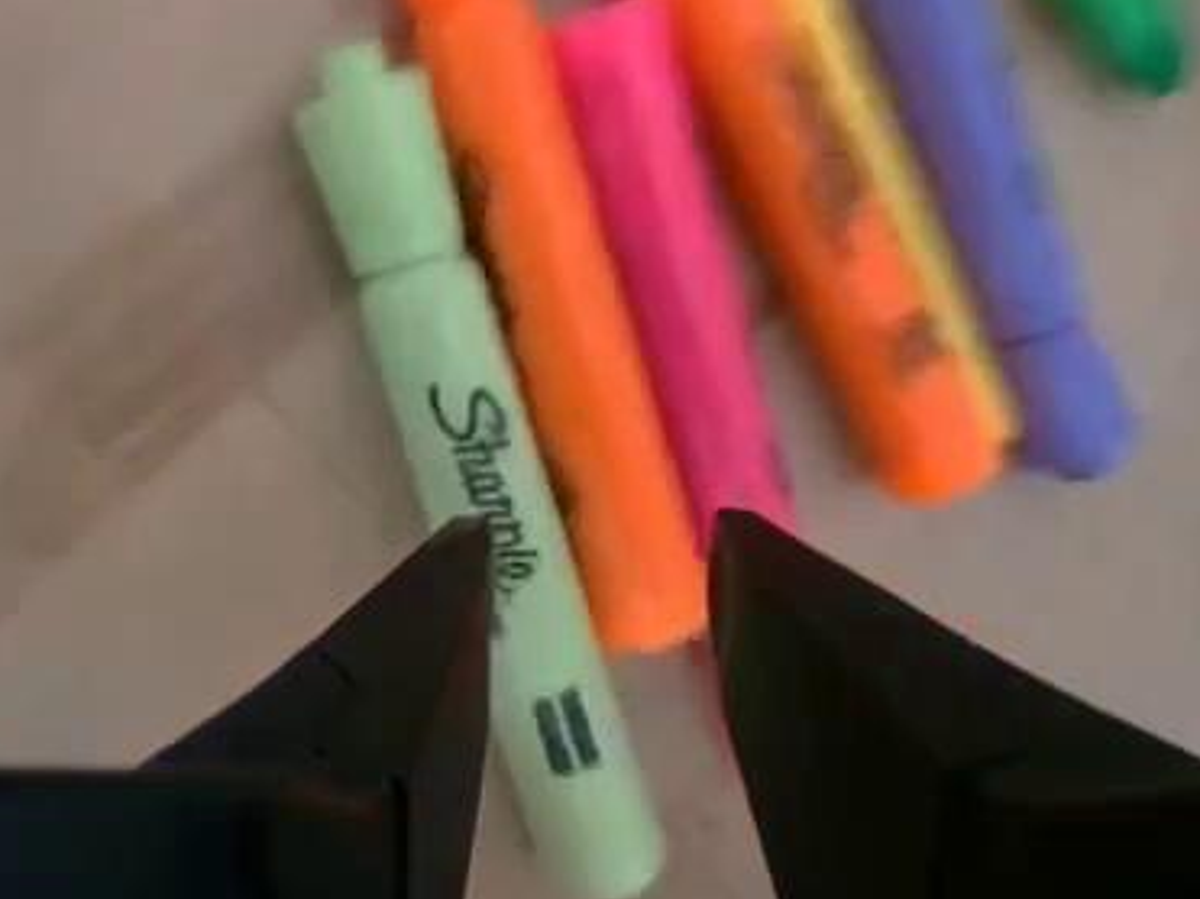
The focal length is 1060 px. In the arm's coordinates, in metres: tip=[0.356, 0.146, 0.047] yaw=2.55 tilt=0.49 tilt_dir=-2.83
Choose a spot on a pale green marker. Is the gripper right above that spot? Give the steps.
Pale green marker: pixel (451, 392)
Going straight down, the gripper lands at: (452, 503)
Offset right in the picture ≈ -0.005 m
Offset up in the picture ≈ 0.016 m
Picture right, in the arm's axes = (cos(yaw), sin(yaw)) = (cos(2.55), sin(2.55)) = (-0.830, 0.558)
Picture up, in the arm's axes = (-sin(yaw), cos(yaw)) = (-0.558, -0.830)
Move = offset right × picture right + offset up × picture up = -0.005 × (-0.830, 0.558) + 0.016 × (-0.558, -0.830) = (-0.005, -0.016) m
Target = tip + move = (0.356, 0.146) + (-0.005, -0.016) = (0.351, 0.130) m
Length of the move = √((-0.005)² + (-0.016)²) = 0.017 m
Lined up (within 0.02 m)? 0.017 < 0.02, so yes
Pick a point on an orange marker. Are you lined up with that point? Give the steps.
Orange marker: pixel (567, 321)
Going straight down, the gripper lands at: (452, 503)
Offset right in the picture ≈ 0.012 m
Offset up in the picture ≈ 0.026 m
Picture right, in the arm's axes = (cos(yaw), sin(yaw)) = (cos(2.55), sin(2.55)) = (-0.830, 0.558)
Picture up, in the arm's axes = (-sin(yaw), cos(yaw)) = (-0.558, -0.830)
Move = offset right × picture right + offset up × picture up = 0.012 × (-0.830, 0.558) + 0.026 × (-0.558, -0.830) = (-0.024, -0.015) m
Target = tip + move = (0.356, 0.146) + (-0.024, -0.015) = (0.332, 0.131) m
Length of the move = √((-0.024)² + (-0.015)²) = 0.028 m
Lined up (within 0.02 m)? 0.028 ≥ 0.02, so no
